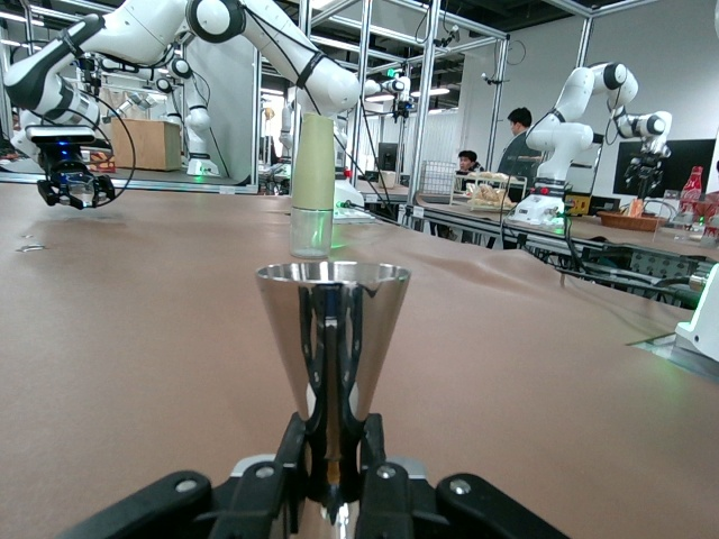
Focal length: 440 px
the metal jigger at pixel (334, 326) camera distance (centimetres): 10.7
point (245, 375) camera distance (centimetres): 32.8
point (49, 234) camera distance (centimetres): 75.1
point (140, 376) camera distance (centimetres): 31.1
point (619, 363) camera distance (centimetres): 41.3
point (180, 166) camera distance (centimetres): 320.1
